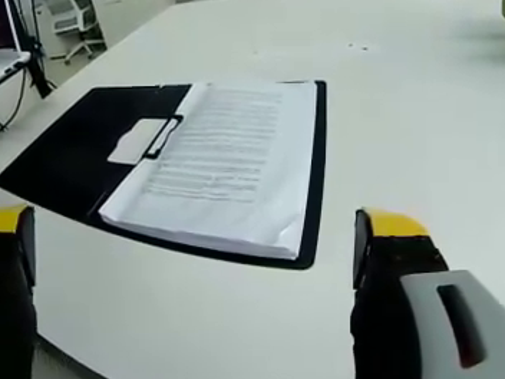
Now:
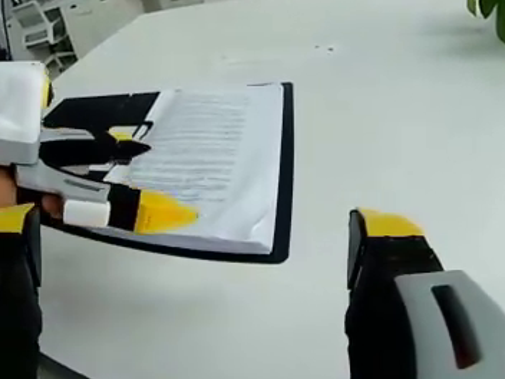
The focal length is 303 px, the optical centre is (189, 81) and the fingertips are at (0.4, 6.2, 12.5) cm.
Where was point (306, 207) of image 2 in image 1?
[336, 214]
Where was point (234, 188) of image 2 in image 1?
[263, 189]
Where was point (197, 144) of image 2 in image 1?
[227, 141]
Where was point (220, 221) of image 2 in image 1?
[247, 224]
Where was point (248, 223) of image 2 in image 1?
[277, 227]
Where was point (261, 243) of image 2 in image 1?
[288, 248]
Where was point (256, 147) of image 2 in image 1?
[287, 147]
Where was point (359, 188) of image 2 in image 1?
[386, 190]
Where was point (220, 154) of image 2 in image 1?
[250, 153]
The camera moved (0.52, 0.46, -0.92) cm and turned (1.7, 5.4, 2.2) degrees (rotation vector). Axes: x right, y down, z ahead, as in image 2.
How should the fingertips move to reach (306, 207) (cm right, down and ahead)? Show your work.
Match in image 1: (336, 214)
Lens distortion: too large to triangulate
Depth by eye ≈ 26.8 cm
Right of the camera ≈ 11.6 cm
Down from the camera ≈ 12.6 cm
Offset = (right, down, depth) - fingertips = (11.6, 12.6, 26.8) - (0.4, 6.2, 12.5) = (11.2, 6.4, 14.3) cm
If I closed now, would that point be between the fingertips? no
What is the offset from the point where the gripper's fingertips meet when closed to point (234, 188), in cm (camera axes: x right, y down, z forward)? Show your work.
Match in image 1: (263, 189)
Lens distortion: small
With the camera's turn undone = (263, 189) rotated by (-1.7, -5.4, -2.2) degrees = (238, 195)
Disparity in y = 195 - 188 = 7 px, too small to triangulate
Depth by eye ≈ 30.0 cm
Right of the camera ≈ 4.7 cm
Down from the camera ≈ 11.2 cm
Offset = (right, down, depth) - fingertips = (4.7, 11.2, 30.0) - (0.4, 6.2, 12.5) = (4.3, 5.0, 17.5) cm
If I closed now, would that point be between the fingertips? no
